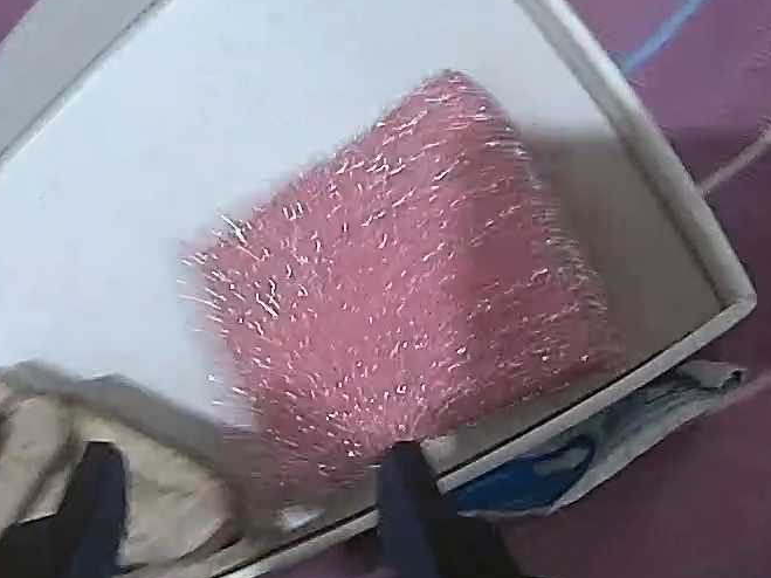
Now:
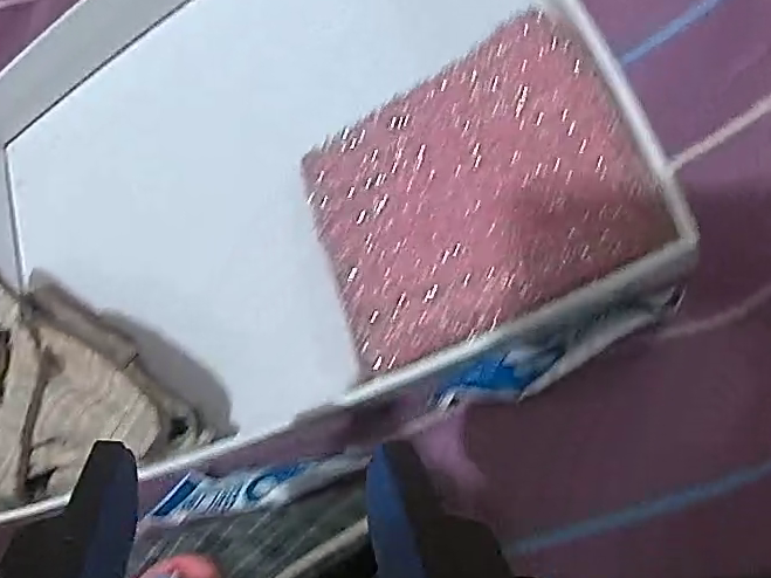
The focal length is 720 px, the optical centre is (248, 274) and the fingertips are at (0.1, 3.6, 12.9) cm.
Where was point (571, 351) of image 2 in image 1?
[606, 448]
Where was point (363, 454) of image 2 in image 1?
out of view
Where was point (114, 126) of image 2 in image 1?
[39, 210]
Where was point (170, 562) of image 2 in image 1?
out of view
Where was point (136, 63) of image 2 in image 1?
[56, 134]
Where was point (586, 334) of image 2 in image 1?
[620, 422]
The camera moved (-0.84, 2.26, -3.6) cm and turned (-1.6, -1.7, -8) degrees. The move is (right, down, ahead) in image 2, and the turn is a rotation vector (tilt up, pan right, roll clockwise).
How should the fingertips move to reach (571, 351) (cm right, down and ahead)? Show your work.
Same point in image 1: (606, 448)
Lens distortion: too large to triangulate
Depth ≈ 16.3 cm
Right of the camera ≈ 7.9 cm
Down from the camera ≈ 1.9 cm
Offset = (right, down, depth) − fingertips = (7.9, 1.9, 16.3) − (0.1, 3.6, 12.9) = (7.8, -1.7, 3.4) cm
Between the fingers? no
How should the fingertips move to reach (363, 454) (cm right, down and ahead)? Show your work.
Same point in image 1: out of view, so can't triangulate
Depth ≈ 19.4 cm
Right of the camera ≈ 3.2 cm
Down from the camera ≈ 5.0 cm
Offset = (right, down, depth) − fingertips = (3.2, 5.0, 19.4) − (0.1, 3.6, 12.9) = (3.1, 1.4, 6.5) cm
Between the fingers? no
